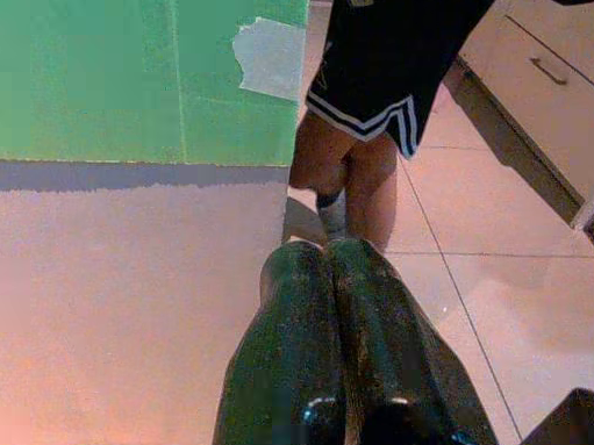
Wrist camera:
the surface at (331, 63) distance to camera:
24.5 inches
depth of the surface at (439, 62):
23.0 inches
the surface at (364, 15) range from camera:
21.5 inches
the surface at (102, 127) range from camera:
11.7 inches
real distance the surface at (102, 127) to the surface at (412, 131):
17.9 inches
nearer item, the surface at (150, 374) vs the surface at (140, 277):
The surface at (140, 277)
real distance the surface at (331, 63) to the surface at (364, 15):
3.5 inches
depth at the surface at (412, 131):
25.6 inches
